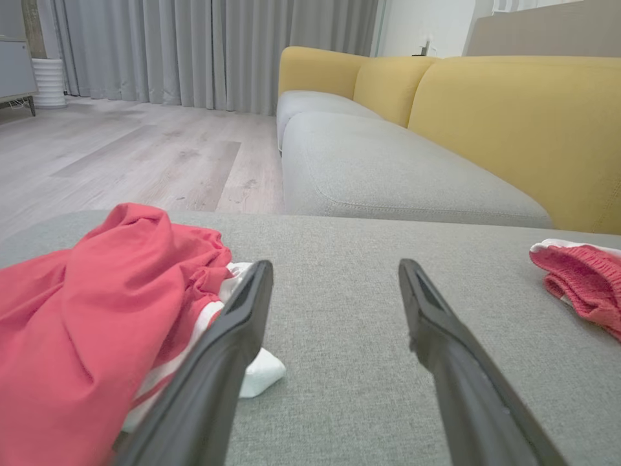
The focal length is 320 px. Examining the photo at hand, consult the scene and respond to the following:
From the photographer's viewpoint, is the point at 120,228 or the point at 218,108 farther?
the point at 218,108

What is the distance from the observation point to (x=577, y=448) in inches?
6.10

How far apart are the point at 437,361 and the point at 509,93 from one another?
1.08 m

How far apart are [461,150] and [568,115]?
417 millimetres

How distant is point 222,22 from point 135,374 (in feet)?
12.14

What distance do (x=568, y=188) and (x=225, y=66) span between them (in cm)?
337.2

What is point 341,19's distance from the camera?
3.20 m

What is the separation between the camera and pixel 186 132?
92.95 inches

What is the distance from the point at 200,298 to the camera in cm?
19.4

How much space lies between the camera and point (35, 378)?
5.31 inches

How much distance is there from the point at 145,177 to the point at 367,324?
1526 millimetres

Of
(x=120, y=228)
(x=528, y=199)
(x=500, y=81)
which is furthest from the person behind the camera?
(x=500, y=81)

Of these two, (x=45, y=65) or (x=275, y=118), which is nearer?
(x=45, y=65)

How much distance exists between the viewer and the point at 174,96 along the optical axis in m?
3.36

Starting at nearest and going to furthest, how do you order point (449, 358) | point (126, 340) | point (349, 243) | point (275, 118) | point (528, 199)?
1. point (449, 358)
2. point (126, 340)
3. point (349, 243)
4. point (528, 199)
5. point (275, 118)

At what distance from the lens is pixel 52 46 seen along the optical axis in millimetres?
2926

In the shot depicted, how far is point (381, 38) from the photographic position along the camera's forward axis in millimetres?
2979

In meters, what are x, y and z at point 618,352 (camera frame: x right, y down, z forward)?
(0.240, 0.093, 0.216)

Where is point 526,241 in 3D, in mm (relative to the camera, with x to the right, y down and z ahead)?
(285, 11, 392)

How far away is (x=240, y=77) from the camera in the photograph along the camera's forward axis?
334.6 centimetres

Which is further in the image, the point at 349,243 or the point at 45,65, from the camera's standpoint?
the point at 45,65

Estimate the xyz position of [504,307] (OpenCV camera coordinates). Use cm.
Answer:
(16.7, 6.4, 25.5)

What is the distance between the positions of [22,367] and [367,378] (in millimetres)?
173
